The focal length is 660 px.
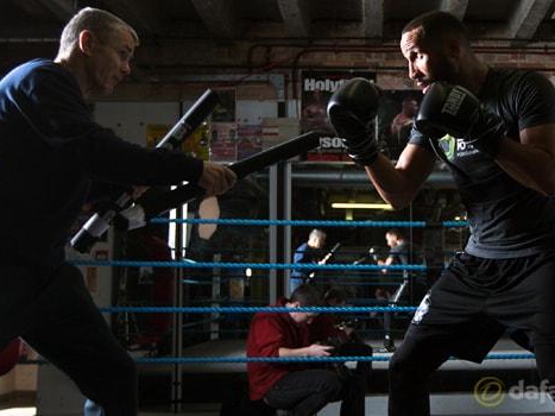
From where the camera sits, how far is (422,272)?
237 inches

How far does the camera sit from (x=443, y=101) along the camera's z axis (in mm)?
1556

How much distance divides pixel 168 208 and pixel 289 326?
6.43ft

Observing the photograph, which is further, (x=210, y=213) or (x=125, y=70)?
(x=210, y=213)

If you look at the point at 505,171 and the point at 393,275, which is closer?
the point at 505,171

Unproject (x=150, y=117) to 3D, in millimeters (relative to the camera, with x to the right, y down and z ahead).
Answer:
(-1083, -774, 5593)

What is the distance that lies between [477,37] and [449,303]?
4.76 m

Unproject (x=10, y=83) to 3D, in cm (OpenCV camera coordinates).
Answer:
(-61, -28, 149)

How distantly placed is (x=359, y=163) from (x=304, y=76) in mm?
4087

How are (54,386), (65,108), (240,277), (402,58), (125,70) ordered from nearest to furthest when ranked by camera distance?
1. (65,108)
2. (125,70)
3. (54,386)
4. (240,277)
5. (402,58)

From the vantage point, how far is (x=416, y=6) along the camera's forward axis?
567cm

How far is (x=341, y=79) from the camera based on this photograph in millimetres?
5793

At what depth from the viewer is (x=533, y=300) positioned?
5.29 ft

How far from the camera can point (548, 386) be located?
5.00 feet

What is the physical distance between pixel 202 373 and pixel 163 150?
3.60 m

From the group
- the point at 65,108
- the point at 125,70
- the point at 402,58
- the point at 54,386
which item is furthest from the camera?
the point at 402,58

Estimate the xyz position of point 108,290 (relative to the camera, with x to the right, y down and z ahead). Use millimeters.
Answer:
(-1241, 608, 4831)

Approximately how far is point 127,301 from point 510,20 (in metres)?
4.09

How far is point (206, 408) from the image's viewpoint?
14.6ft

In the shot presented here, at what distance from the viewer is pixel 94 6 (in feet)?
17.3

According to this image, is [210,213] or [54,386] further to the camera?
[210,213]

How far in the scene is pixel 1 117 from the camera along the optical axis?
147 cm

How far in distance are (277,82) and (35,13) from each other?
213 centimetres
